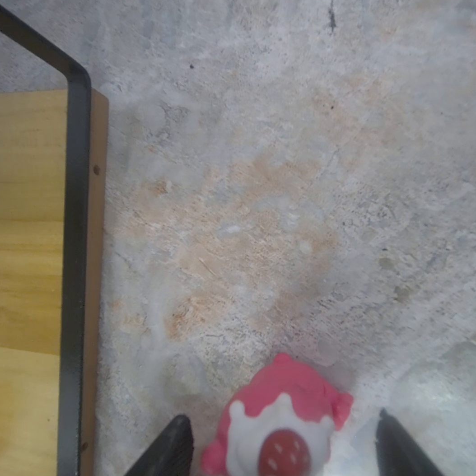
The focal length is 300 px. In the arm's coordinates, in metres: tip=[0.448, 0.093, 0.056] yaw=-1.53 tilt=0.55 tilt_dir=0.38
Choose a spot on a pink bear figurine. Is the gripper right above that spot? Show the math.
Pink bear figurine: at (276, 439)
Where the gripper would land: (279, 432)
Offset right in the image ≈ 0.003 m
Offset up in the image ≈ 0.008 m (as if seen from straight overhead; perspective puts the point's pixel below the landing spot)
Image right, in the arm's axes = (cos(yaw), sin(yaw)) = (cos(-1.53), sin(-1.53)) = (0.041, -0.999)
Image up, in the arm's axes = (-sin(yaw), cos(yaw)) = (0.999, 0.041)
Move = offset right * image right + offset up * image up = 0.003 * (0.041, -0.999) + 0.008 * (0.999, 0.041) = (0.008, -0.003) m
New position = tip + move = (0.448, 0.093) + (0.008, -0.003) = (0.456, 0.090) m
Distance to move = sqrt(0.008^2 + (-0.003)^2) = 0.009 m
Lined up (within 0.02 m)? 0.009 < 0.02, so yes
